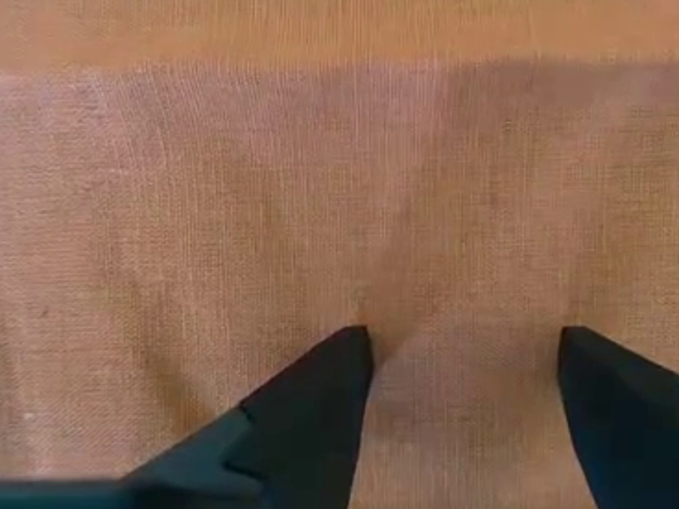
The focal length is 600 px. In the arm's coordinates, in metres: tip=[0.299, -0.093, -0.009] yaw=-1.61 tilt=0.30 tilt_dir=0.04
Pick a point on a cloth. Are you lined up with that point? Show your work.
Cloth: at (200, 146)
Going straight down, the gripper lands at: (461, 352)
Error right in the picture ~ -0.049 m
Error up in the picture ~ 0.038 m
Picture right, in the arm's axes = (cos(yaw), sin(yaw)) = (cos(-1.61), sin(-1.61)) = (-0.039, -0.999)
Picture up, in the arm's axes = (-sin(yaw), cos(yaw)) = (0.999, -0.039)
Move = error right * picture right + error up * picture up = -0.049 * (-0.039, -0.999) + 0.038 * (0.999, -0.039) = (0.040, 0.047) m
Target = tip + move = (0.299, -0.093) + (0.040, 0.047) = (0.339, -0.046) m
Length of the move = sqrt(0.040**2 + 0.047**2) = 0.062 m
Lined up (within 0.02 m)? 0.062 >= 0.02, so no
